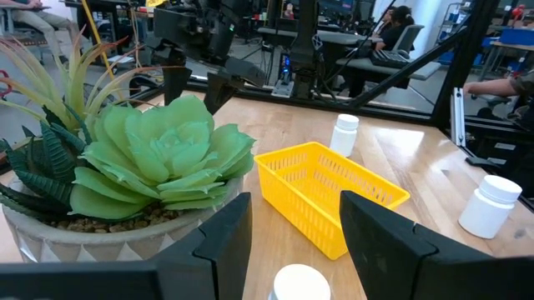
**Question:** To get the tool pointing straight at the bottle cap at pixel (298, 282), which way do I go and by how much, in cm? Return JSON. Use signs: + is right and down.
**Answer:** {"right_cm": 0.7, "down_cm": 6.9}

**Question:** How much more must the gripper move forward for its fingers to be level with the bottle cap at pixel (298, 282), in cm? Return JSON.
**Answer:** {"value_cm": 2.6}

